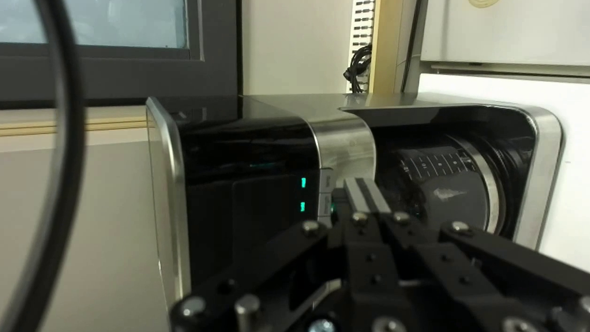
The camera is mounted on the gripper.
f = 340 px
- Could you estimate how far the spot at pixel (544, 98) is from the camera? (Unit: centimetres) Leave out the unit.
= 33.1
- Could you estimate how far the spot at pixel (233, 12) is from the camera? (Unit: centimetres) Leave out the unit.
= 56.2
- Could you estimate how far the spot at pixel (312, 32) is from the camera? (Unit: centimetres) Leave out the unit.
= 65.4
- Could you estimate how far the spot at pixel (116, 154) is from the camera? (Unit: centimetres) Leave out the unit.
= 42.2
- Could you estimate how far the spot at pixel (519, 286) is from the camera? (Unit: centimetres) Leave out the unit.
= 10.6
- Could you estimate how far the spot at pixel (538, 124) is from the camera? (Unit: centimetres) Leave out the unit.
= 29.8
